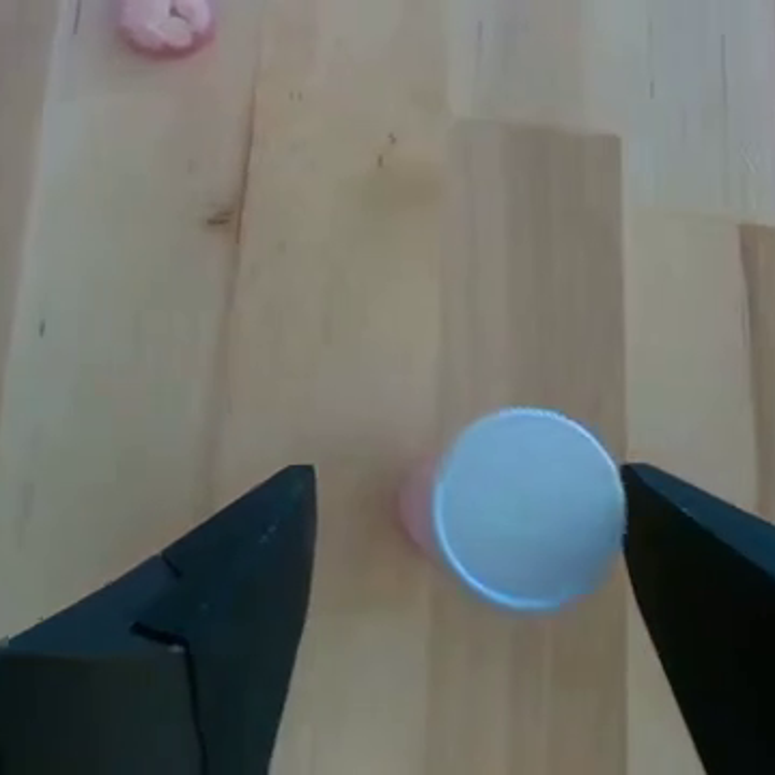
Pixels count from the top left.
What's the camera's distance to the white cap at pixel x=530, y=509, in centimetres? 10.5 centimetres
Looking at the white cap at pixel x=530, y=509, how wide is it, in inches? 1.1 inches
